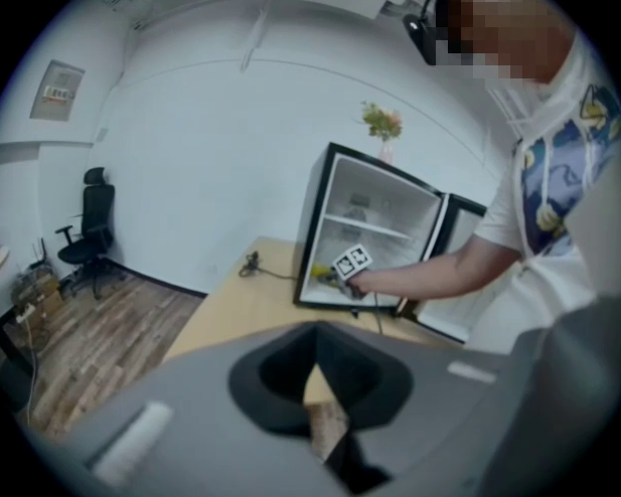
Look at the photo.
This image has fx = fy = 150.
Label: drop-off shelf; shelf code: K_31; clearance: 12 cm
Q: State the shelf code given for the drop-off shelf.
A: The shelf code is K_31.
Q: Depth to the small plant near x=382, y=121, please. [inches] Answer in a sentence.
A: The depth of the small plant near x=382, y=121 is 17.1 in.
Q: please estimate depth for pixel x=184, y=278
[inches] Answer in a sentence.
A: The distance from the camera to pixel x=184, y=278 is 47.6 in.
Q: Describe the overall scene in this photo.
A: A person in a patterned apron reaches into a small open fridge that sits on a light wooden table, holding a device with a black-and-white square marker on it. The room has pale walls and a wood-look floor, with an office chair off to the left. Part of a grey gripper fills the bottom of the view.
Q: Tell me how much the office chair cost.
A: I can't tell the chair's price from a photo.
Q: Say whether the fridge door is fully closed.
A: No, the fridge door is open.
